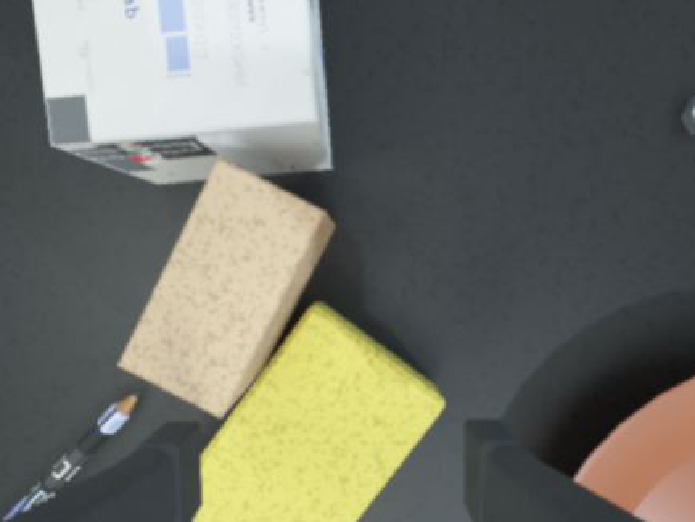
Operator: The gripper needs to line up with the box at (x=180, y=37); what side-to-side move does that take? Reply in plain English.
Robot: 1.4 inches to the left.
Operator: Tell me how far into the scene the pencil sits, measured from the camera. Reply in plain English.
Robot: 7.6 inches or so.
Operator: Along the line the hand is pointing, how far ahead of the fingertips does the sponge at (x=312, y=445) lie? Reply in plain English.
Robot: Around 1.2 inches to go.
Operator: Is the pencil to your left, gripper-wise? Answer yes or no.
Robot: Yes.
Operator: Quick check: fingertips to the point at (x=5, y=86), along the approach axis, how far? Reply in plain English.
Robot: 2.3 inches more.
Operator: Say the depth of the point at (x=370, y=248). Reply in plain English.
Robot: 7.5 inches.
